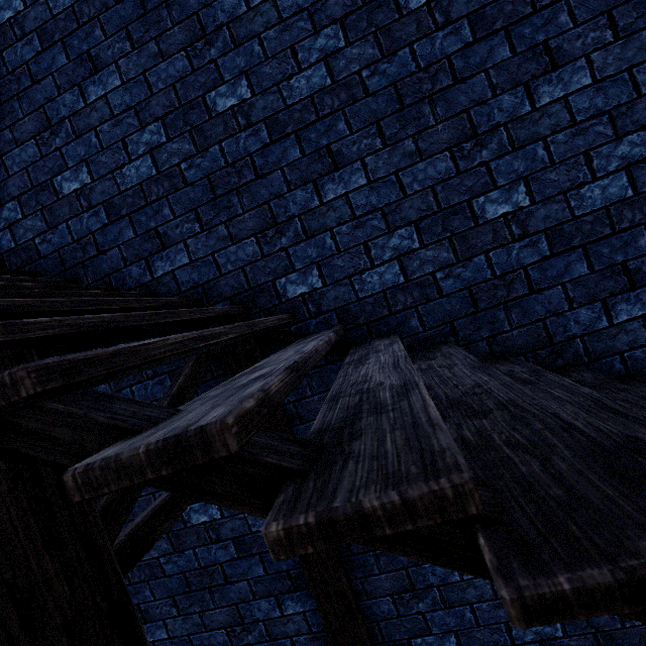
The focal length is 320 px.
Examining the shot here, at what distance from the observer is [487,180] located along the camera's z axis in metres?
2.18

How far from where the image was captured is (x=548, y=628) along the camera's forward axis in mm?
2355

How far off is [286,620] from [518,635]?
179cm

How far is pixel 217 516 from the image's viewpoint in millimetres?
2729

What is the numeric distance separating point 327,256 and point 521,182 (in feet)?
4.54

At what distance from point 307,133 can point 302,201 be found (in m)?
0.48

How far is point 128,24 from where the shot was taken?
2.51 m

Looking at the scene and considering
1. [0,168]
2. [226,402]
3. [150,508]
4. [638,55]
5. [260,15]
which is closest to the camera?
[226,402]

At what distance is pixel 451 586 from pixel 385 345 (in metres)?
2.04

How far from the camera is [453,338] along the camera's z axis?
90.6 inches

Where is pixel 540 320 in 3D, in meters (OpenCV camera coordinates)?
(1.48, -0.02, 2.20)

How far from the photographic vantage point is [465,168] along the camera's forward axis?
2199mm

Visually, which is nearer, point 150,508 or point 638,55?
point 150,508

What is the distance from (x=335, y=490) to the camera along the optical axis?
556 mm

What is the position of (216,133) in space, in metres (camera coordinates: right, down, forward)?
(-0.81, -1.44, 2.46)

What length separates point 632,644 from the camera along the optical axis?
2270mm

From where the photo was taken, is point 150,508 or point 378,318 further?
point 378,318

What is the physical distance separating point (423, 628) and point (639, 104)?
3.95 meters

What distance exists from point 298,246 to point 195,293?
0.92 meters

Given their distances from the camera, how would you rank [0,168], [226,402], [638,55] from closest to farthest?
[226,402]
[638,55]
[0,168]

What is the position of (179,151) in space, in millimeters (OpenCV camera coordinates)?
(-1124, -1337, 2523)

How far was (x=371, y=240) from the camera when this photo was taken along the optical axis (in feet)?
7.67

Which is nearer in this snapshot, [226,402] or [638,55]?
[226,402]
